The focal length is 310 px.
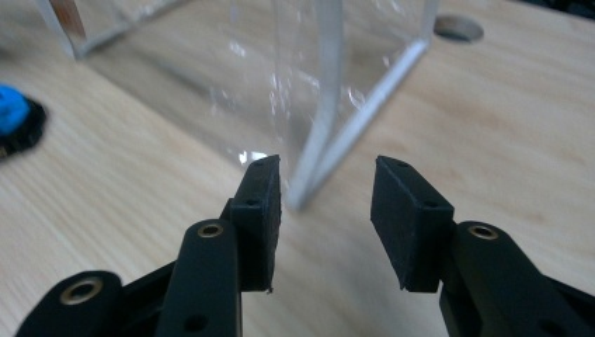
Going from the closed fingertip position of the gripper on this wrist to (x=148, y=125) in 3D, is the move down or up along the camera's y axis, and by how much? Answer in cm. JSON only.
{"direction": "up", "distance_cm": 3.7}

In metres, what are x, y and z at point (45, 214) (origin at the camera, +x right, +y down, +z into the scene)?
(-0.147, 0.027, 0.177)

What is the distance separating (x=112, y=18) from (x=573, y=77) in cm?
41.9

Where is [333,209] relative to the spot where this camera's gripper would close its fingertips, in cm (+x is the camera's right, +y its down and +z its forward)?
(1.2, 1.8, 6.4)

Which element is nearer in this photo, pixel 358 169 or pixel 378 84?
pixel 358 169

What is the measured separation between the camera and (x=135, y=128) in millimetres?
216

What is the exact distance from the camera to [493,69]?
252 mm

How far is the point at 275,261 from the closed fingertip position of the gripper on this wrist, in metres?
0.067

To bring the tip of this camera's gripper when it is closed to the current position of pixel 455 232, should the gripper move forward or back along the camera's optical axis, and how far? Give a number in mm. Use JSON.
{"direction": "back", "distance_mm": 41}

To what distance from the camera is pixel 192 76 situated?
24.9 cm

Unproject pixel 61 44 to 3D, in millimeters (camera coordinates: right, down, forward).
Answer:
(-216, -113, 277)

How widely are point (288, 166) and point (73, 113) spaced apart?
6.68 inches

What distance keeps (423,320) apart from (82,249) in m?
0.180

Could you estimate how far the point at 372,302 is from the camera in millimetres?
147

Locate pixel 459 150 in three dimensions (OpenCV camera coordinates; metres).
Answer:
(0.108, -0.011, 0.202)

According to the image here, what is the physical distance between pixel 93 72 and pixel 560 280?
0.349 meters

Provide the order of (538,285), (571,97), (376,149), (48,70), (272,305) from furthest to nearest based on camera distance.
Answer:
(48,70), (571,97), (376,149), (272,305), (538,285)

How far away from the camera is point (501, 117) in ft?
0.721

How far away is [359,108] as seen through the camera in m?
0.225

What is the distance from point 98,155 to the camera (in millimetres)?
203

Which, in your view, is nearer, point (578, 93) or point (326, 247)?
point (326, 247)

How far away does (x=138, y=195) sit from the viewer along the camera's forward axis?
0.603ft

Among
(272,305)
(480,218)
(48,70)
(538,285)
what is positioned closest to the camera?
(538,285)

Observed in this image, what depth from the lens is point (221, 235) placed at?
0.070 metres

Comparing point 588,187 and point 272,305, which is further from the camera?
point 588,187

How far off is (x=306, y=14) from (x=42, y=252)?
0.284 metres

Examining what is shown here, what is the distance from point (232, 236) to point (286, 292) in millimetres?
94
